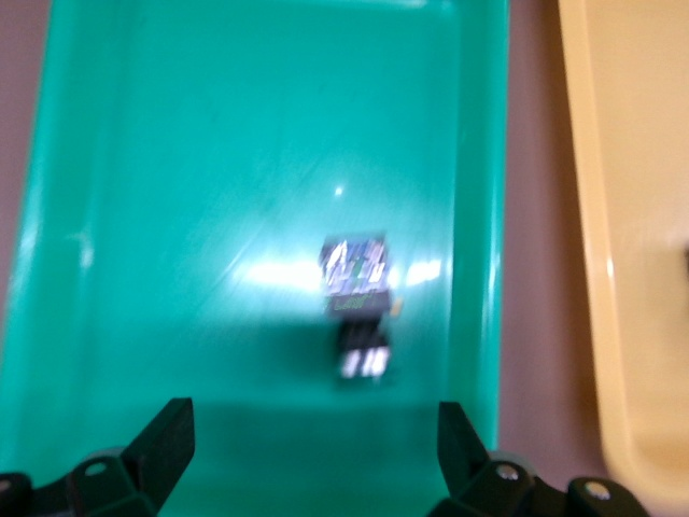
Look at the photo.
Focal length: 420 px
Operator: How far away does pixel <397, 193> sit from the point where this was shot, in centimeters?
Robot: 24.7 cm
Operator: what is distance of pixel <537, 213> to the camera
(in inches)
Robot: 9.8 in
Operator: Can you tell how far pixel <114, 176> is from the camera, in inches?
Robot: 9.5 in
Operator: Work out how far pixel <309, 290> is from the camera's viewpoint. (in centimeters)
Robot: 23.9 cm
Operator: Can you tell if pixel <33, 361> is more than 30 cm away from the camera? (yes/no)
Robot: no
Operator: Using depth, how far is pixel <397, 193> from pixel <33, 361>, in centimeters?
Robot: 21.4 cm
